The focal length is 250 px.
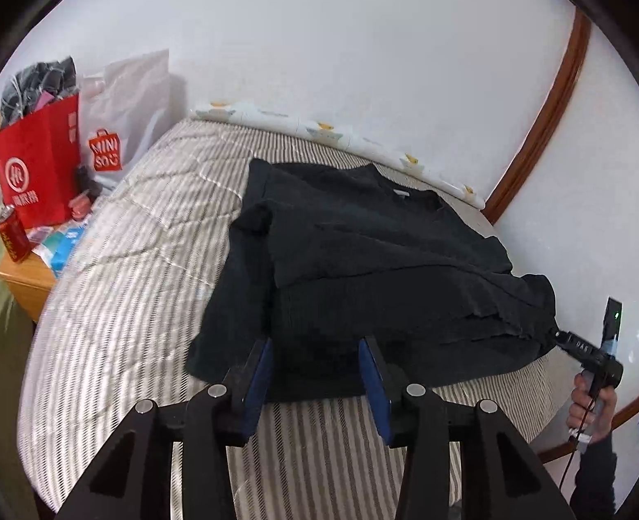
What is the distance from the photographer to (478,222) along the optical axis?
0.615 m

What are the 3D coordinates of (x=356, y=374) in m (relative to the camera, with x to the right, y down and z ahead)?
(0.026, 0.080, 0.162)

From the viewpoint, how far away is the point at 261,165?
0.300 meters

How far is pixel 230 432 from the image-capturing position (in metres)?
0.058

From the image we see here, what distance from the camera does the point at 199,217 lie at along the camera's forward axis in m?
0.241

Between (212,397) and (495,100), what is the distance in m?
0.861

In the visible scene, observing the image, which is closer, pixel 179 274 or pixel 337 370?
pixel 337 370

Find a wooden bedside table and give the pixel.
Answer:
(25, 288)

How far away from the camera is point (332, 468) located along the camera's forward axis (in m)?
0.124

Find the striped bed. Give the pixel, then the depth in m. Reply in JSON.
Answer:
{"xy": [135, 280], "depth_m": 0.166}

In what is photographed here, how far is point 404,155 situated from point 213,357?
0.632m

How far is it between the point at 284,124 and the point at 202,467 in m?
0.556

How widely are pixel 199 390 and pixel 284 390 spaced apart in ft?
0.186

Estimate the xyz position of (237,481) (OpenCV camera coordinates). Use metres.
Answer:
(-0.048, 0.130, 0.099)

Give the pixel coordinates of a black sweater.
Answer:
[382, 260]

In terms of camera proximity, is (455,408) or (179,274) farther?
(179,274)

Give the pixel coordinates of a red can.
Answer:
[12, 239]

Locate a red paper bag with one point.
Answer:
(37,165)

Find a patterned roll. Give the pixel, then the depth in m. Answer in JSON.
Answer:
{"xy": [320, 128], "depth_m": 0.505}

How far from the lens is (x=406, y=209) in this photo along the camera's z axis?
403 millimetres

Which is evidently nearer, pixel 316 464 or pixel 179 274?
pixel 316 464

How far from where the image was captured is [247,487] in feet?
0.323

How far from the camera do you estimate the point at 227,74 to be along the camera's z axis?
1.341 feet
